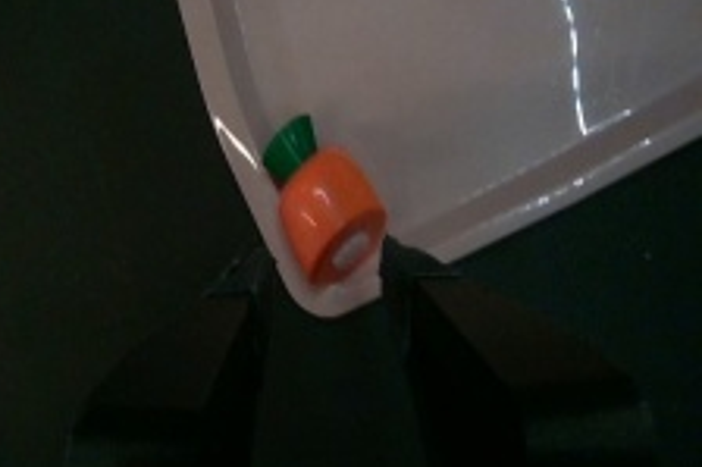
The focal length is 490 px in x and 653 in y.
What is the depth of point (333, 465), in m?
0.22
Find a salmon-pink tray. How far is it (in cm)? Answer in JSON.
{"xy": [430, 29], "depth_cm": 19.6}
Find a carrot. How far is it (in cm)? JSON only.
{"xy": [336, 217], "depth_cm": 17.8}
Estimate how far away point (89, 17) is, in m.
0.21
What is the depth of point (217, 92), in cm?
20.1
